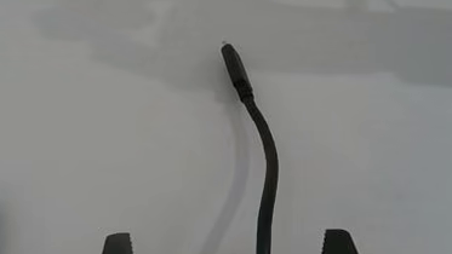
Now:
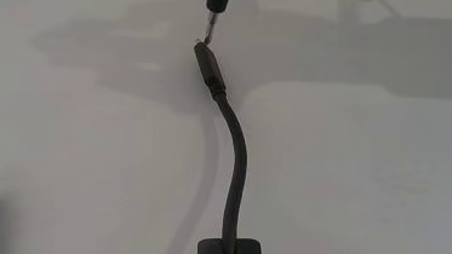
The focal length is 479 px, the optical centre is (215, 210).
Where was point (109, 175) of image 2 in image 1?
[99, 184]
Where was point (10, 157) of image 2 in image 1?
[0, 167]
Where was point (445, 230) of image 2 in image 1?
[435, 234]
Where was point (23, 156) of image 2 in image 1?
[13, 165]
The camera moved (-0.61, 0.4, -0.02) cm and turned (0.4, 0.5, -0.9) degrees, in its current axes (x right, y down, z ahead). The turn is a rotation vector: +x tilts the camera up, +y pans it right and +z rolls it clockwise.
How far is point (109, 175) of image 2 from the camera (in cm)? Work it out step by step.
Same point in image 1: (99, 184)
Lens distortion: small
With the camera's turn undone = (99, 184) rotated by (-0.4, -0.5, 0.9) degrees = (95, 185)
Shift in x = 95 - 109 = -14 px
Pixels from centre = 95 - 215 = -120 px
Depth = (focal length × move right - pixels from centre × move ahead) / shift = (479 × (-0.61) - (-120) × (-0.02)) / (-14) = (-292.19 - 2.4) / (-14) = -294.59 / (-14) = 21.0 cm
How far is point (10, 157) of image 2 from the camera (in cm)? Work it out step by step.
Same point in image 1: (0, 167)
Lens distortion: small
With the camera's turn undone = (0, 167) rotated by (-0.4, -0.5, 0.9) degrees = (-4, 167)
Shift in x = -4 - 10 = -14 px
Pixels from centre = -4 - 215 = -219 px
Depth = (focal length × move right - pixels from centre × move ahead) / shift = (479 × (-0.61) - (-219) × (-0.02)) / (-14) = (-292.19 - 4.38) / (-14) = -296.57 / (-14) = 21.2 cm
